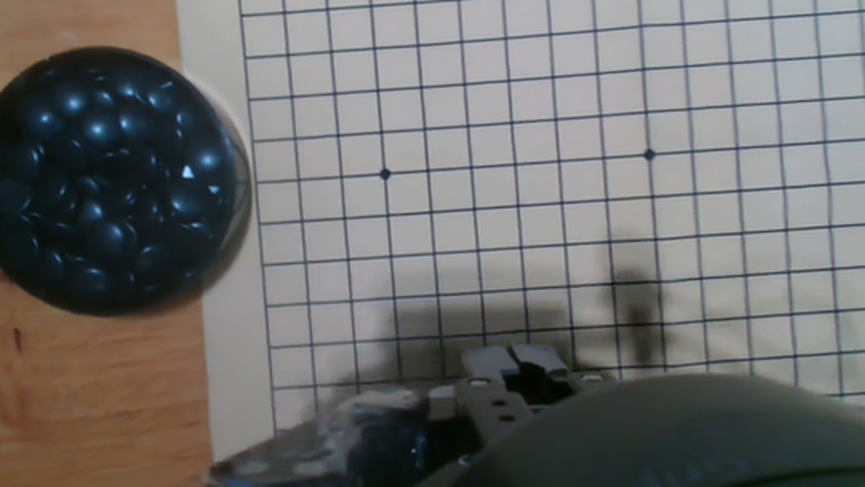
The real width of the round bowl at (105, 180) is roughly 5 inches.
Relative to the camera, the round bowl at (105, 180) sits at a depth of 14 inches.
